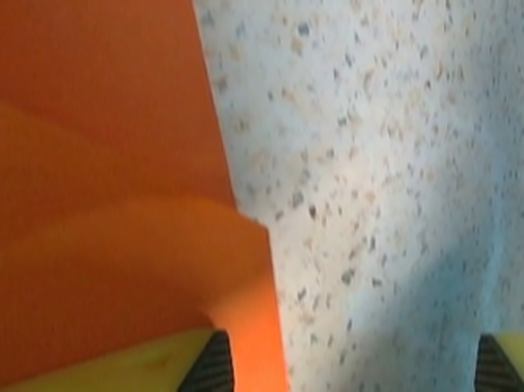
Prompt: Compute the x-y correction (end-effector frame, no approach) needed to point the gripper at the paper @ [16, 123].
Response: Approximately 1.5in left and 1.7in up.

